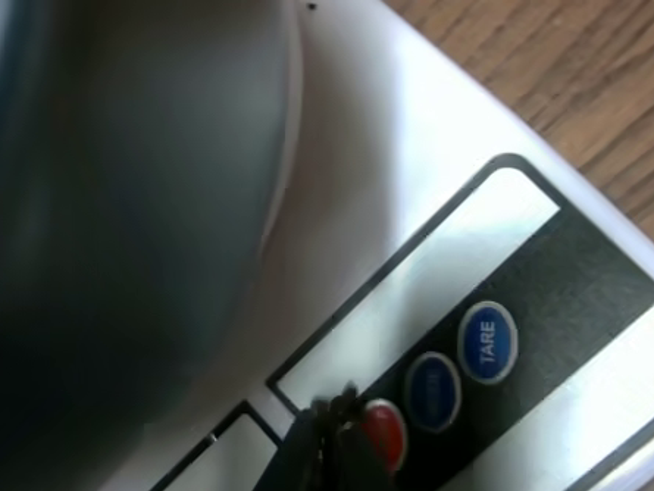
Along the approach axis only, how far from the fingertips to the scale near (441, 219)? Estimated 0.017 meters.
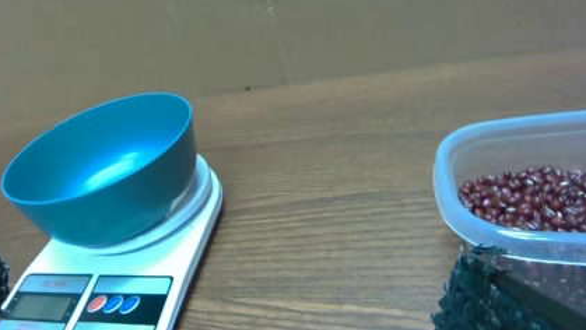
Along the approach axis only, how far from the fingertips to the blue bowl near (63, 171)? Estimated 0.303 meters.
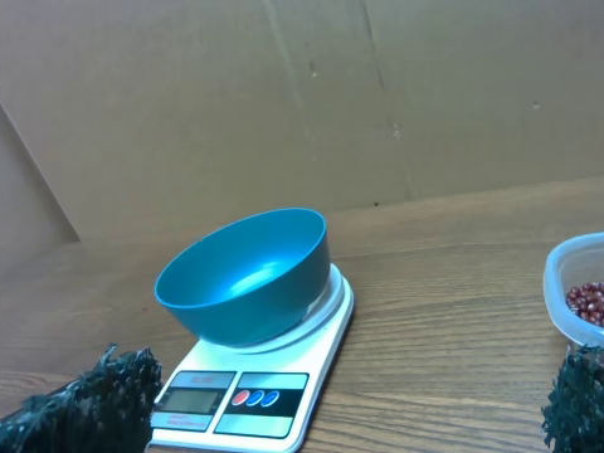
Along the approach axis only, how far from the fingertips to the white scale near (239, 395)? Estimated 0.175 meters.
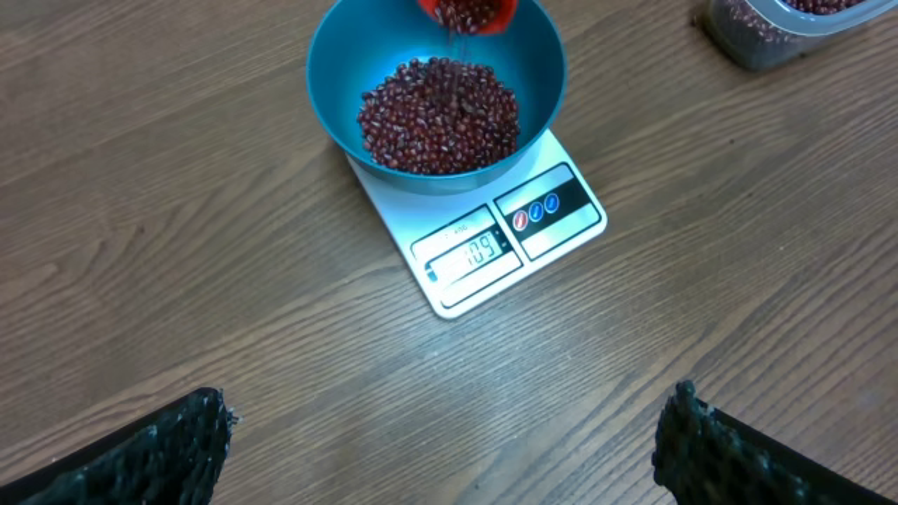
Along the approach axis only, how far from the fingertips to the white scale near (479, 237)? Estimated 0.245 meters.
